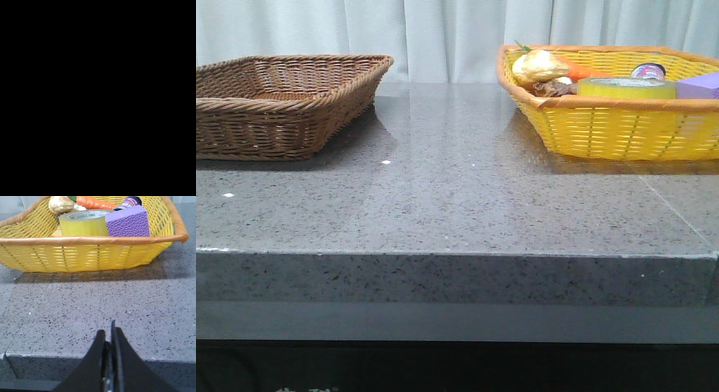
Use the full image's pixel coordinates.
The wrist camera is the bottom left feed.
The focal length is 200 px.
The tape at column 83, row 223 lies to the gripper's left.
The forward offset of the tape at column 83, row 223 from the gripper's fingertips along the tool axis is 26 cm.
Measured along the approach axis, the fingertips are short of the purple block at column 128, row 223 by 20 cm.
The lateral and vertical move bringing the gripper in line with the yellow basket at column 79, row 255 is 4 cm left and 2 cm up.
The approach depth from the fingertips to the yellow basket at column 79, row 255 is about 18 cm.
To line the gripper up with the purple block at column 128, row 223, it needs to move 3 cm right.
